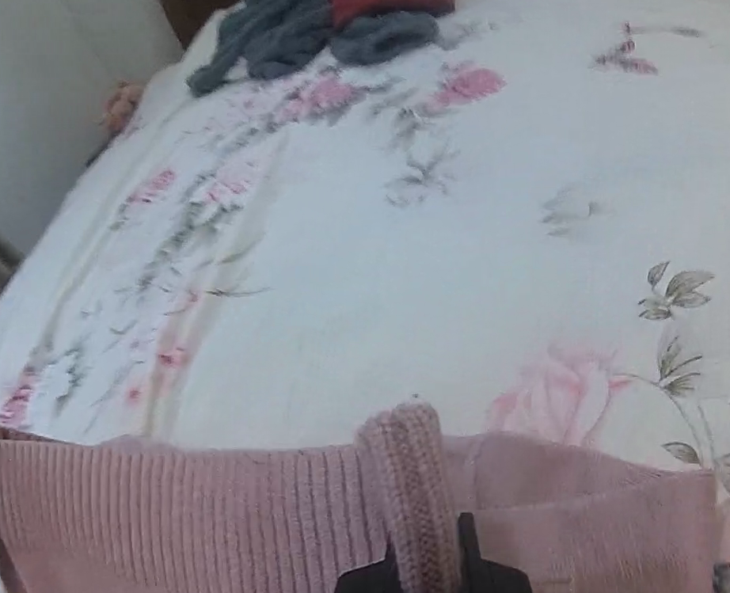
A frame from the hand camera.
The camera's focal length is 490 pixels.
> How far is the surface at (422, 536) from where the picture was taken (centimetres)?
9.9 cm
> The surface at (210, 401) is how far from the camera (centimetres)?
37.9 cm
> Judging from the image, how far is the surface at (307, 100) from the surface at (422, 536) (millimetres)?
705 mm
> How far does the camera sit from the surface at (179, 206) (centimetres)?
65.8 cm
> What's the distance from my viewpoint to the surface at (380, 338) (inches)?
13.0 in
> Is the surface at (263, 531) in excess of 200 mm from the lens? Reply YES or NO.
NO
